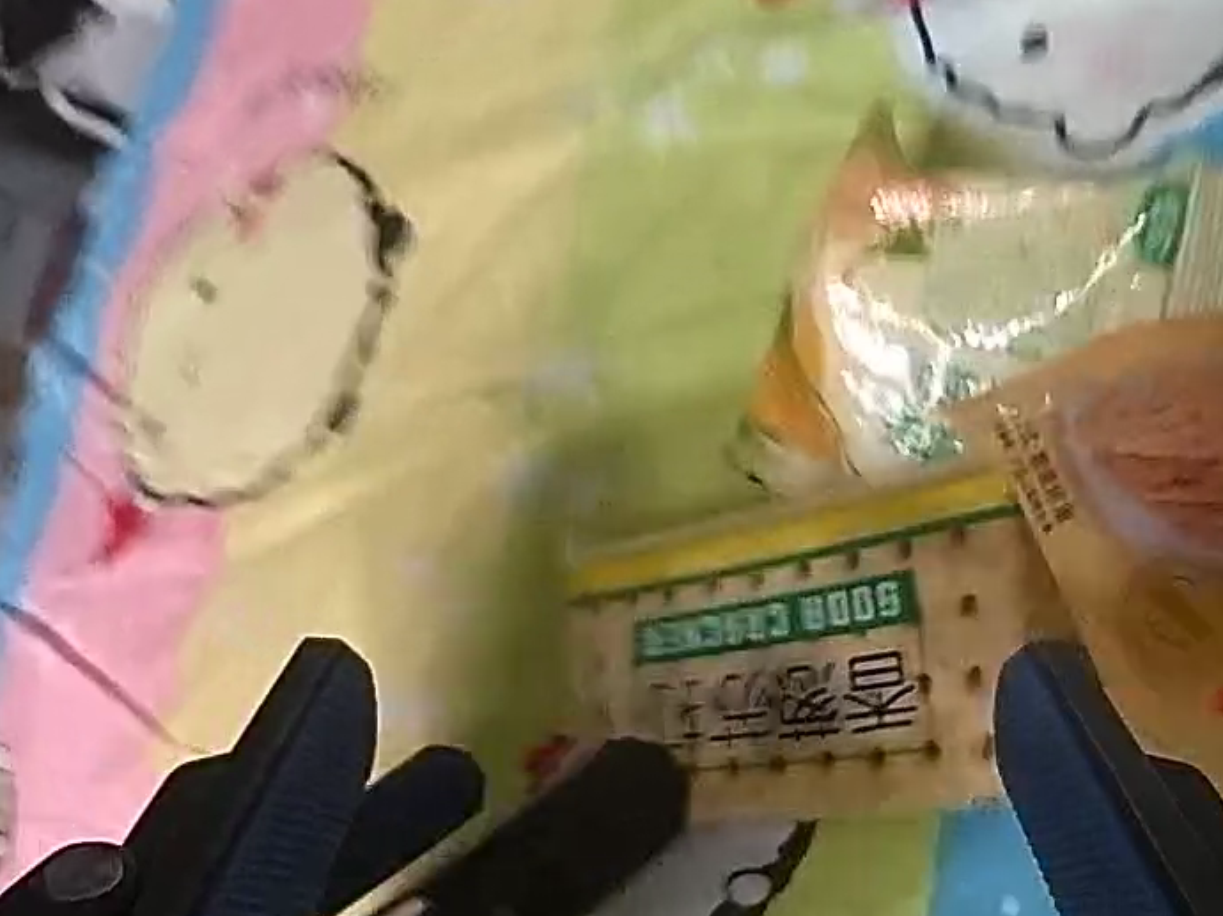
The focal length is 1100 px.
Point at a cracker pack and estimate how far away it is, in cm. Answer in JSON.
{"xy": [800, 665], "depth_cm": 18.2}
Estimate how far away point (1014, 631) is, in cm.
16.0
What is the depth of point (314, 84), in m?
0.394
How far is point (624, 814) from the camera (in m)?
0.148
